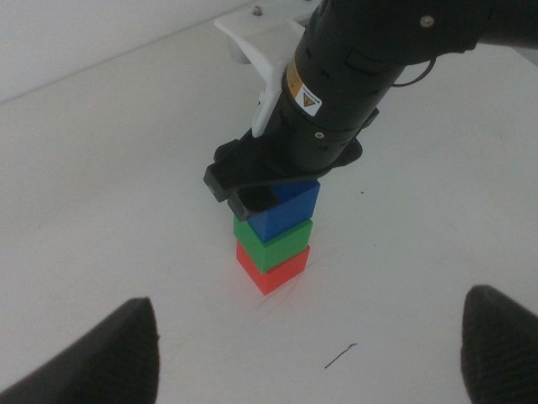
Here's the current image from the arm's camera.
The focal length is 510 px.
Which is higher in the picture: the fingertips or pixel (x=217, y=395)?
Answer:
In the picture, the fingertips appear higher than pixel (x=217, y=395).
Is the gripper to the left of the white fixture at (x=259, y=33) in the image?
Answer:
Nope
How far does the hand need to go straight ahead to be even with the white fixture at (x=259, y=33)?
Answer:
It's 21.2 cm.
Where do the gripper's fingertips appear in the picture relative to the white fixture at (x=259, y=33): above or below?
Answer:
In the picture, the gripper's fingertips are below the white fixture at (x=259, y=33).
